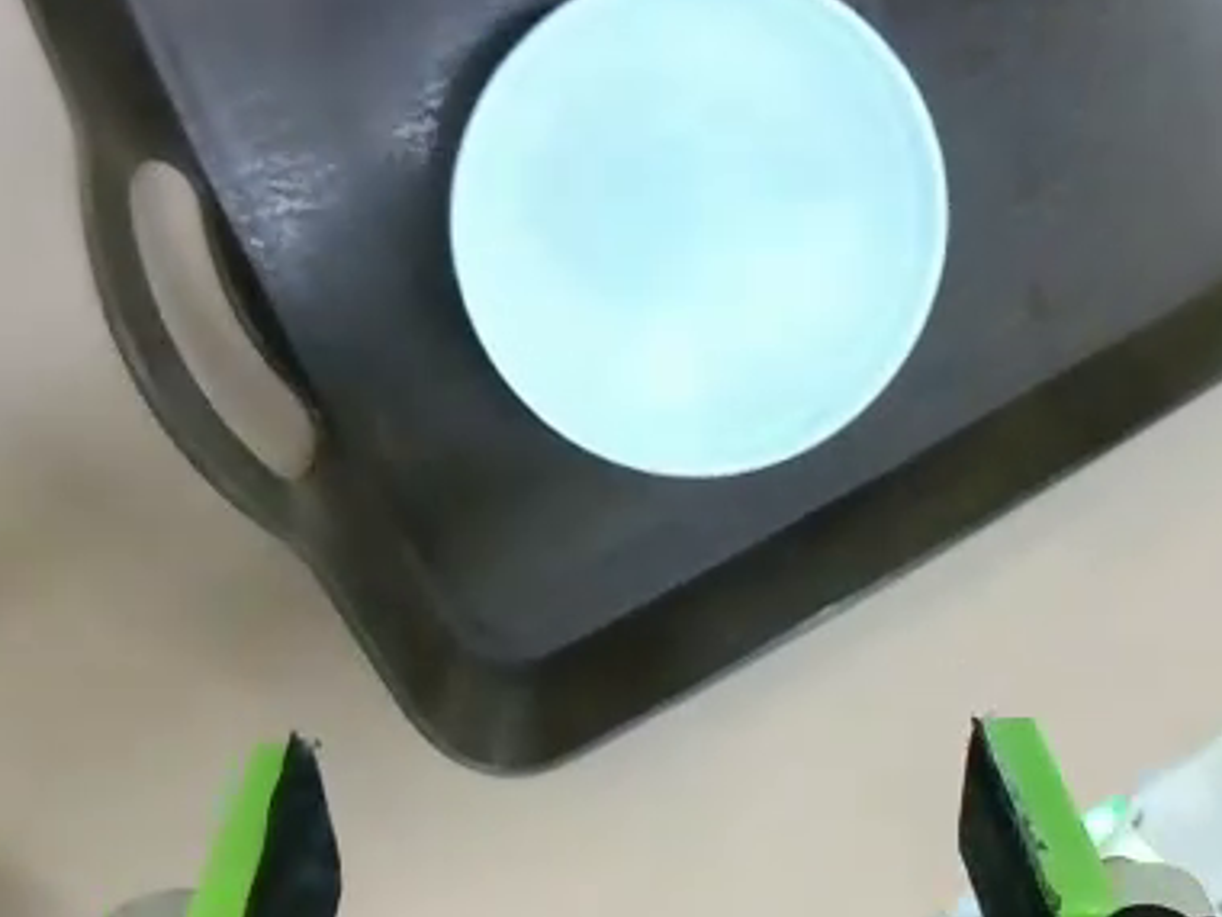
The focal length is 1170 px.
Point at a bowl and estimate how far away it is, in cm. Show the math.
Pixel: (696, 217)
Opposite edges: (519, 397), (880, 35)
Size in pixels = √((880 − 519)² + (397 − 35)²) = 511 px
Physical size ≈ 11.4 cm
Distance from the camera = focal length × physical size ÷ size in pixels = 1170 × 11.4 ÷ 511 = 26.1 cm
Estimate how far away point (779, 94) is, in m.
0.248
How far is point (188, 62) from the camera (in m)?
0.253
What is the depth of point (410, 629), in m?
0.298
